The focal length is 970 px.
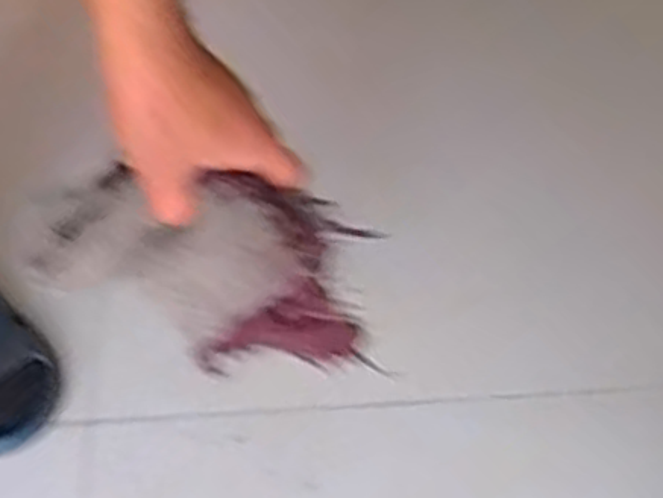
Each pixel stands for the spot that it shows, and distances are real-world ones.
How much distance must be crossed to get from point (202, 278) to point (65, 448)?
0.396 m

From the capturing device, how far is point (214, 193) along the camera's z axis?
52.4 cm

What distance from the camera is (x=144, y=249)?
0.548m

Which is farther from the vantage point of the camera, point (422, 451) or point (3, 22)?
point (3, 22)

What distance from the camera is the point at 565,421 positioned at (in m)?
0.882

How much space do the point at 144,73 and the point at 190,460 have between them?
46.4cm

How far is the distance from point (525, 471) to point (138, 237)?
451 mm

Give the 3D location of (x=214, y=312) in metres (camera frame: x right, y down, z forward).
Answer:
(-0.065, 0.035, 0.537)

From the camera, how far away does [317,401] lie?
0.879 metres

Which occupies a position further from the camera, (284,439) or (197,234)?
(284,439)

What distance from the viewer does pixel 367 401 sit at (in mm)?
882

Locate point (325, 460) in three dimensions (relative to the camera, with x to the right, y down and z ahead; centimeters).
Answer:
(-0.6, 18.3, 84.7)

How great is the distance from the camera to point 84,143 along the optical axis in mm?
1410

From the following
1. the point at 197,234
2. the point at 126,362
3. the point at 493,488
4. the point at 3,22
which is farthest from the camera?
the point at 3,22

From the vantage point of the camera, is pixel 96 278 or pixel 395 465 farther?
pixel 395 465

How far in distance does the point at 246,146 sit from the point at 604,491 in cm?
48.0

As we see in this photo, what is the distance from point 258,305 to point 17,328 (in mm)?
442

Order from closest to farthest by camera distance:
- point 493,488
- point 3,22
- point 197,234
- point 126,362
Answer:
point 197,234
point 493,488
point 126,362
point 3,22

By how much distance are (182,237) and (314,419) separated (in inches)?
14.81

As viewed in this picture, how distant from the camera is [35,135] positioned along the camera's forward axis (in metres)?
1.404

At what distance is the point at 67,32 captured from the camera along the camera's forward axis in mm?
1404

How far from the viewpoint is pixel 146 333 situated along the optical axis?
37.15 inches

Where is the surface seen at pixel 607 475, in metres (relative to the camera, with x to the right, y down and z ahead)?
(0.234, 0.192, 0.843)
